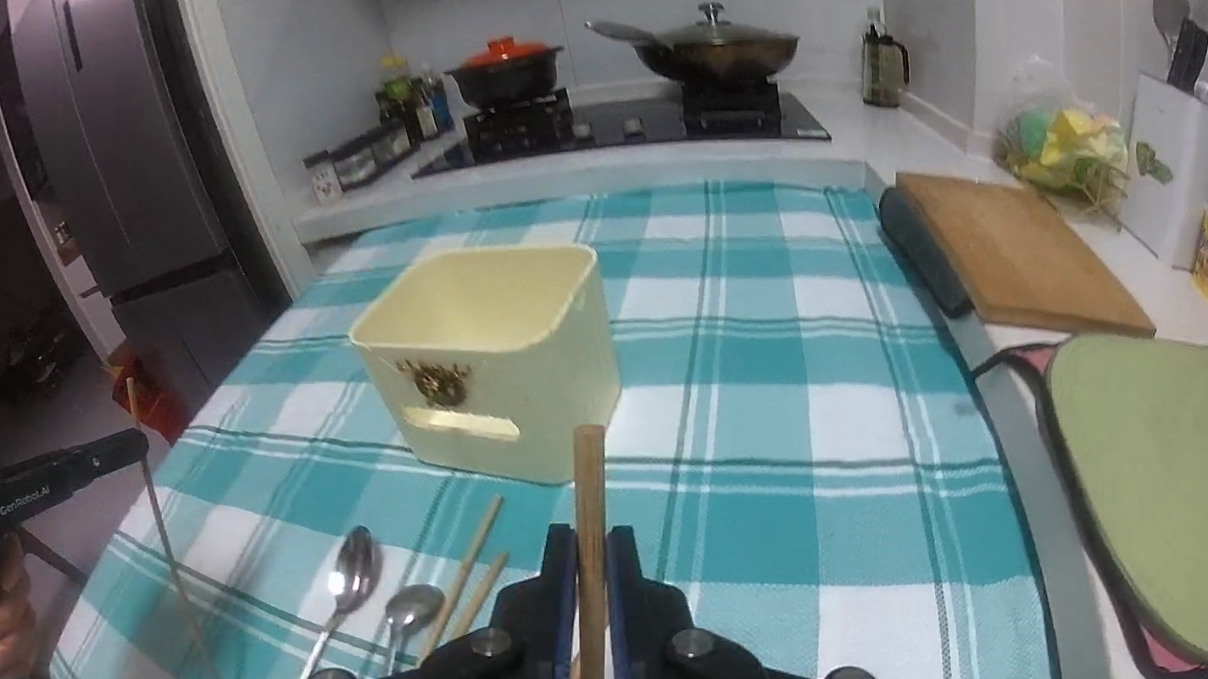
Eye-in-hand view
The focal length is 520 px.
Prompt: the cream square utensil holder at (503, 357) how wide
(in centimetres) Use a full sentence.
Response: The real width of the cream square utensil holder at (503, 357) is roughly 18.3 cm.

Prompt: need distance the cream square utensil holder at (503, 357) to the wooden board at (1021, 255)
(in centimetres) Use a full sentence.
Response: From the cream square utensil holder at (503, 357) to the wooden board at (1021, 255) it is 46.9 cm.

Prompt: How far does the wooden board at (1021, 255) lie from the point of view of this shot? (in centimetres) Answer in a sentence.
Response: The camera's distance to the wooden board at (1021, 255) comes out to 34.7 cm.

